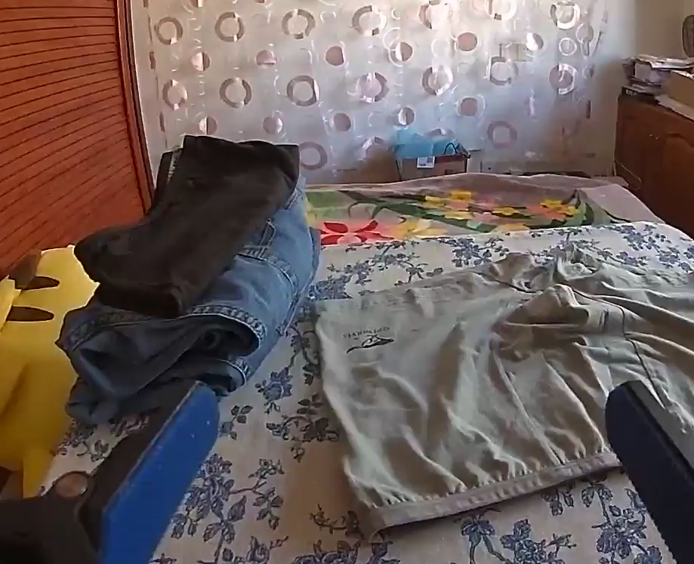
| nearer to lens (the spot at column 476, row 537 / the spot at column 34, row 334) | spot at column 476, row 537 |
| the spot at column 519, row 292 observed depth (inches) | 16.7 |
| far object the spot at column 467, row 493 vs the spot at column 560, row 111 | spot at column 560, row 111 |
| distance from camera to the spot at column 240, row 409 (inches) | 13.2 |
